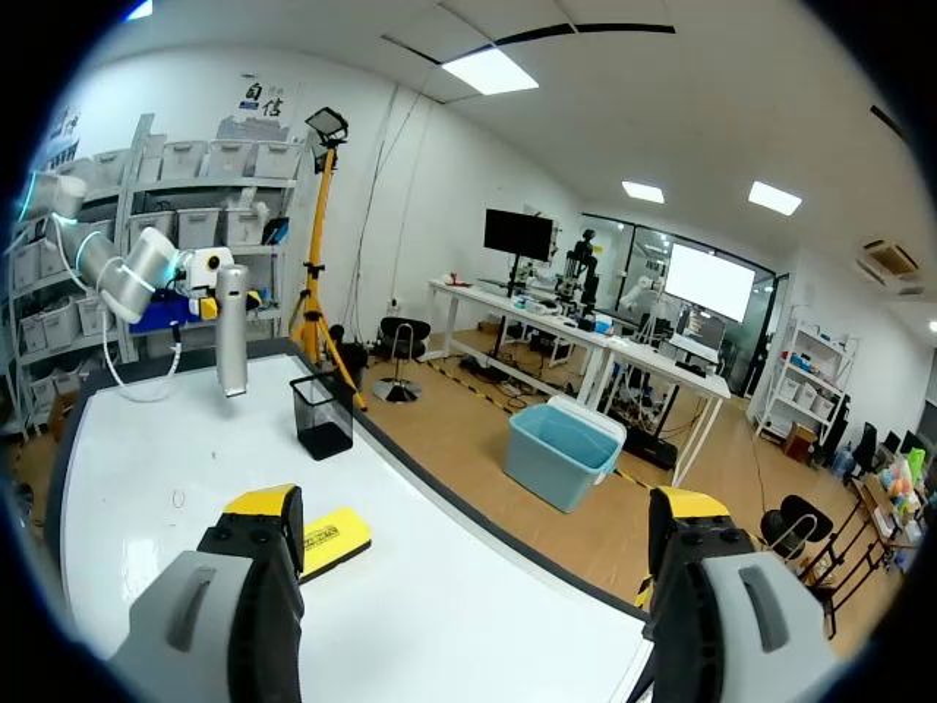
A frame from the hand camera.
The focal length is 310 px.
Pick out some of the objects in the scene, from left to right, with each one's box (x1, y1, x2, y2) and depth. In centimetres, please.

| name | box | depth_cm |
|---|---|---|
| white storage box | [225, 208, 266, 245] | 132.0 |
| white storage box | [255, 141, 300, 179] | 122.5 |
| black mesh pen holder | [290, 372, 353, 460] | 36.0 |
| black chair | [372, 316, 430, 403] | 187.9 |
| white desk | [423, 280, 609, 409] | 168.1 |
| black monitor | [483, 209, 553, 261] | 232.8 |
| blue plastic bin | [504, 404, 621, 513] | 130.3 |
| white desk | [590, 337, 731, 486] | 129.3 |

